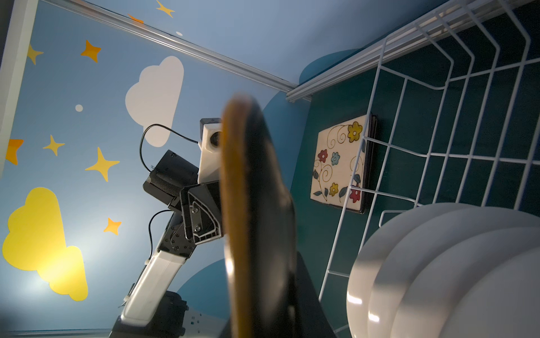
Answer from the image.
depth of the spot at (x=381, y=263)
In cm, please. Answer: About 17.3 cm from the camera.
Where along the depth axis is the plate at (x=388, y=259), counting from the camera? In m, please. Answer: It's 0.168 m away.
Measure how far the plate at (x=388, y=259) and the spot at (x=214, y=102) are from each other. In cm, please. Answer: Estimated: 72.4 cm.
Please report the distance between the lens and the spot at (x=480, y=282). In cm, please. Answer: 12.0 cm from the camera.
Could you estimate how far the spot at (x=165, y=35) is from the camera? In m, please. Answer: Looks like 0.658 m.
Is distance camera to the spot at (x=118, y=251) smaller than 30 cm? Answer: no
